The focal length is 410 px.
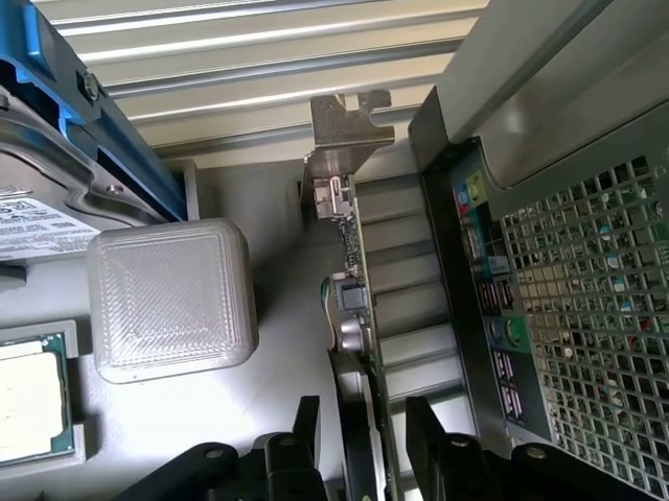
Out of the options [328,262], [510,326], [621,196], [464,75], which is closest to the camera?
[621,196]

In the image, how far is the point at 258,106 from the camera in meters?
0.23

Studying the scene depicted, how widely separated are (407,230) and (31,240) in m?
0.17

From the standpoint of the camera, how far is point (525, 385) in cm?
18.4

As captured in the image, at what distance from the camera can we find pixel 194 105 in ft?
0.75

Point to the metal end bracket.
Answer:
(344, 141)

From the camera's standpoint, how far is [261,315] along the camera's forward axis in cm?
21.4

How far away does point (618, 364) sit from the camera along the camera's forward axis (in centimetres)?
12.9

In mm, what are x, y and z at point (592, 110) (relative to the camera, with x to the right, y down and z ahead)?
(75, -42, 118)

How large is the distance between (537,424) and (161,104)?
249 mm

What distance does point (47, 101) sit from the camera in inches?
3.46

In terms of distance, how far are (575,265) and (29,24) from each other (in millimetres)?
159

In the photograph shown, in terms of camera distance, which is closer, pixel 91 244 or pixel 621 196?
pixel 91 244

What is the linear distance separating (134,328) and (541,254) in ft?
0.46

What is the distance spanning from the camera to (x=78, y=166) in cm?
11.1

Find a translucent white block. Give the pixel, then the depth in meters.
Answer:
(172, 297), 0.077 meters

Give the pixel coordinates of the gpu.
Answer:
(352, 314)

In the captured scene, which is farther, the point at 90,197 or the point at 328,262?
the point at 328,262

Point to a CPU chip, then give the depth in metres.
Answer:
[31, 401], 0.187 metres

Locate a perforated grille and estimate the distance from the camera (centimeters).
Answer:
(591, 314), 13.6 centimeters

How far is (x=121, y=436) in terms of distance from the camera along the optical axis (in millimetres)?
198

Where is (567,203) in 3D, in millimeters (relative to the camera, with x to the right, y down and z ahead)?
(78, -17, 136)
